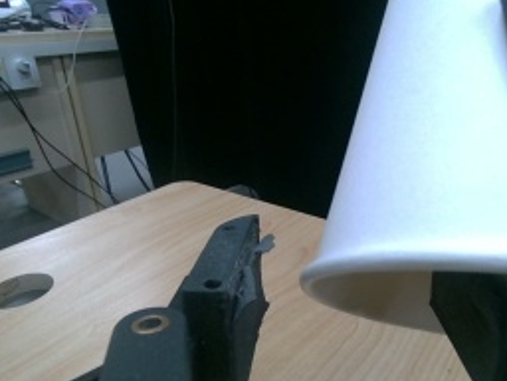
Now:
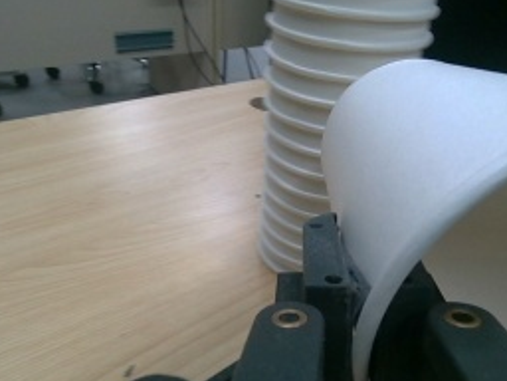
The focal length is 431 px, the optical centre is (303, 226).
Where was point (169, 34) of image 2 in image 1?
[25, 154]
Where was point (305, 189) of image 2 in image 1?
out of view
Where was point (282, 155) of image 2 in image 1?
out of view
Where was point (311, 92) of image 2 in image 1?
out of view
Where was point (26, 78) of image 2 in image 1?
out of view
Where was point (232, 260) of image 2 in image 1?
out of view
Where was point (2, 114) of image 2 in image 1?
out of view
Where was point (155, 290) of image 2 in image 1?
out of view
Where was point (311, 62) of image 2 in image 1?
out of view
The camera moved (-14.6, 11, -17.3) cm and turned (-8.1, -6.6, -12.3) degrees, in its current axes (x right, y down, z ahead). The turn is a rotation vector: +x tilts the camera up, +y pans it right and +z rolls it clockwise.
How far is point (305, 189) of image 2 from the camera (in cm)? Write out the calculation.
In image 1: out of view, so can't triangulate
Depth by eye ≈ 24.9 cm
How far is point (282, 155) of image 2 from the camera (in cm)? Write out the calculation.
In image 1: out of view, so can't triangulate
Depth by eye ≈ 24.8 cm
